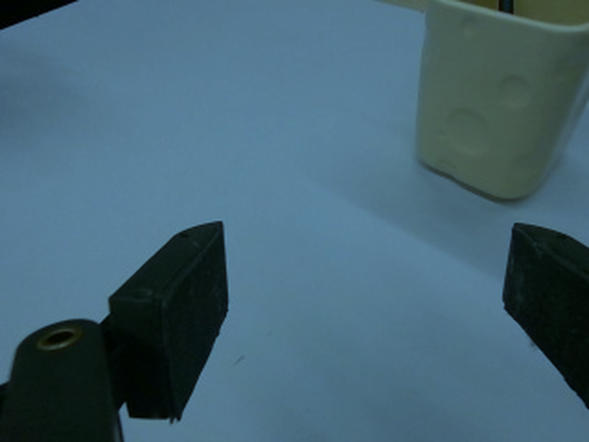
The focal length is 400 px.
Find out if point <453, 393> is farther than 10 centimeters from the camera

yes

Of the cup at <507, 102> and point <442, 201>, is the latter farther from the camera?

yes

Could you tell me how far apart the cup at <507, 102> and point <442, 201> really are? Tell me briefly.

~7.6 centimeters

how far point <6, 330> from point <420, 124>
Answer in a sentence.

The distance is about 26.3 centimeters.

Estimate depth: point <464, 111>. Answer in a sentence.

It's 20.5 centimeters away.

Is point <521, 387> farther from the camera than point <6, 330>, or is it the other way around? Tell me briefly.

point <6, 330>

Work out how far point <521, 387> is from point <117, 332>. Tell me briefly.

Roughly 17.3 centimeters.

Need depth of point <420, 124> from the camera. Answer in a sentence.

That's 24.0 centimeters.

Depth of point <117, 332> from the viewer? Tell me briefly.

Close to 6.8 centimeters.

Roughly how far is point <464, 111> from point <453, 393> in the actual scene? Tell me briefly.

About 14.1 centimeters, straight-line.

